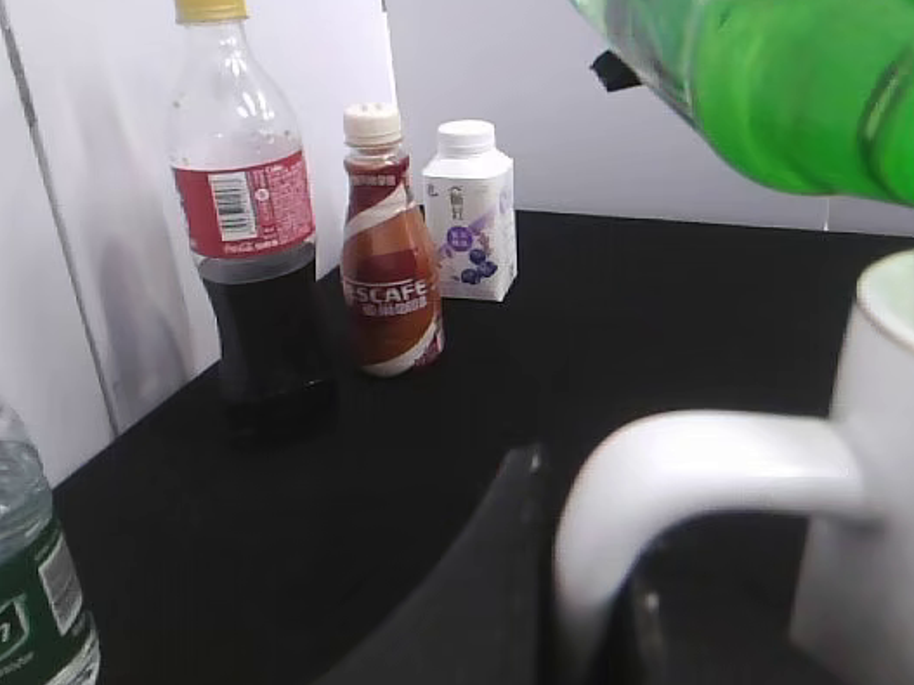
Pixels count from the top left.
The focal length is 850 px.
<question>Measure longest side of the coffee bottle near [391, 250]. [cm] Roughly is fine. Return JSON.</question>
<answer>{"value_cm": 17}</answer>
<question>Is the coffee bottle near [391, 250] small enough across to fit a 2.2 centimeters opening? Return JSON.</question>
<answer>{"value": false}</answer>
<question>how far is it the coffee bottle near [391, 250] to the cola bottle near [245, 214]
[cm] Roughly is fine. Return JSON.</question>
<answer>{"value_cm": 11}</answer>
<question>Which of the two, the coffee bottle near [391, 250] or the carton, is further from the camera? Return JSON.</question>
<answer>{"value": "carton"}</answer>
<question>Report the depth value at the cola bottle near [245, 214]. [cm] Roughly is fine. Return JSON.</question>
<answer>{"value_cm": 43}</answer>
